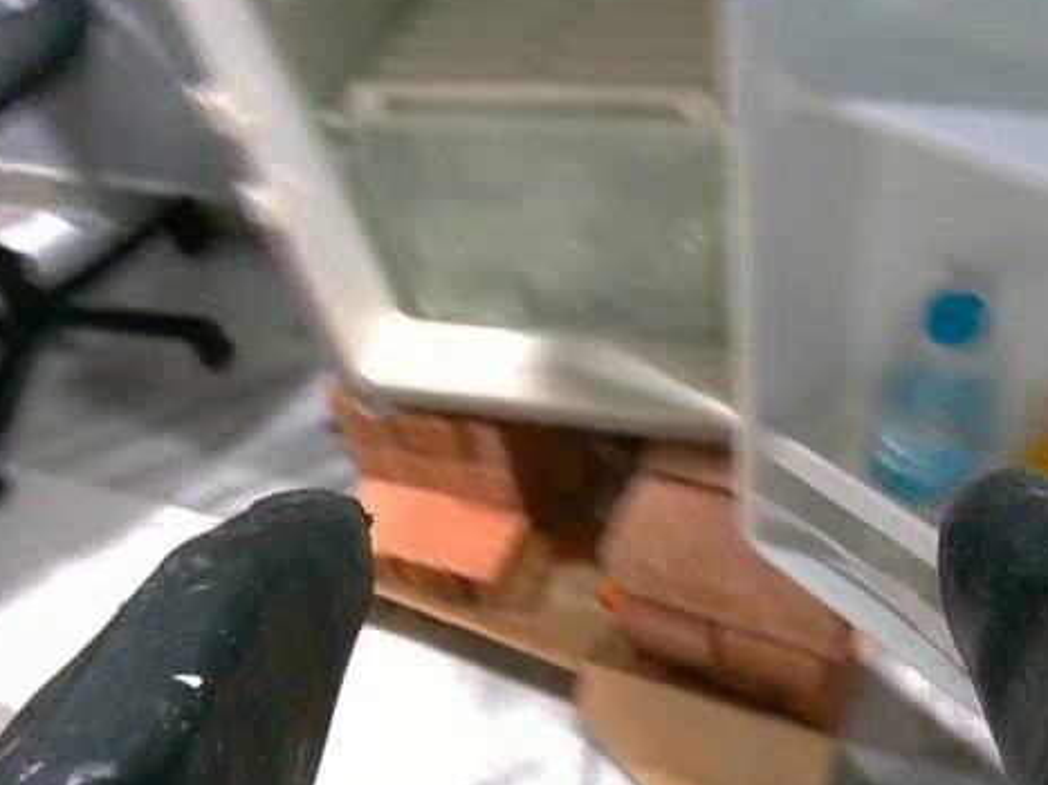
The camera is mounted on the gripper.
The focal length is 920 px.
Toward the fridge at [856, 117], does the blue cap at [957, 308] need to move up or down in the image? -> up
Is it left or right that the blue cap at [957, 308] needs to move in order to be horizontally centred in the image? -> left
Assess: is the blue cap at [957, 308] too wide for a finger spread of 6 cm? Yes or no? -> no
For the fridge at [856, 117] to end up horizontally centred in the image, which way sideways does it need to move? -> left
